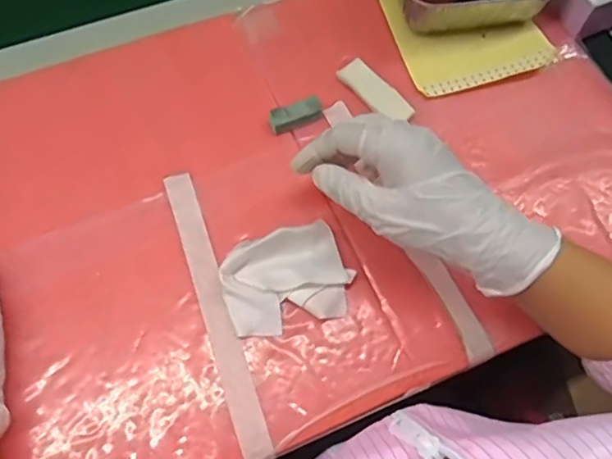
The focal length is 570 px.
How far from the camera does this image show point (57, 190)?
0.428 metres

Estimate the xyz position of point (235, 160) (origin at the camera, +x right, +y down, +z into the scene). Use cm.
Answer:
(-5.5, -5.4, 44.4)

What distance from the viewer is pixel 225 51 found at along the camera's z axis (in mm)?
481

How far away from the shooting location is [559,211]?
0.433m

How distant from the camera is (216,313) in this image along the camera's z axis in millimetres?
392

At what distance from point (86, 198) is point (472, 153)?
0.295 meters

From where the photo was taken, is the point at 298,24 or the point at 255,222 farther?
the point at 298,24

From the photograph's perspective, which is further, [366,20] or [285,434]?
[366,20]

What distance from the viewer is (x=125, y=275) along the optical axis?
0.402 metres

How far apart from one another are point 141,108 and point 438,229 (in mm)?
263

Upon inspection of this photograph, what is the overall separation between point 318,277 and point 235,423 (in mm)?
109

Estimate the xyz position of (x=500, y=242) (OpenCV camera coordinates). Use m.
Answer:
(0.110, 0.007, 0.324)

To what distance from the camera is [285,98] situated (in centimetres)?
46.4

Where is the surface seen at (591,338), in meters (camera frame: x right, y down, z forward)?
(0.173, 0.066, 0.348)

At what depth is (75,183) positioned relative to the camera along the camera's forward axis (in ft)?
1.409

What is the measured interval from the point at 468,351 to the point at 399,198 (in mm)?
130

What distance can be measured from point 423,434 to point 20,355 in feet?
0.905

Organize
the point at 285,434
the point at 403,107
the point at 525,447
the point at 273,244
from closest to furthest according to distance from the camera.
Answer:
the point at 525,447 → the point at 285,434 → the point at 273,244 → the point at 403,107

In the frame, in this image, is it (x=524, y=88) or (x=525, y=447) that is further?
(x=524, y=88)

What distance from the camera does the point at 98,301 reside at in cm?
39.7

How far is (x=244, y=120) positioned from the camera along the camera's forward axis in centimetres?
45.8

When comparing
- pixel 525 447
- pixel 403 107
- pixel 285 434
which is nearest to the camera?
pixel 525 447

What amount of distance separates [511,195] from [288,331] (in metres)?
0.198
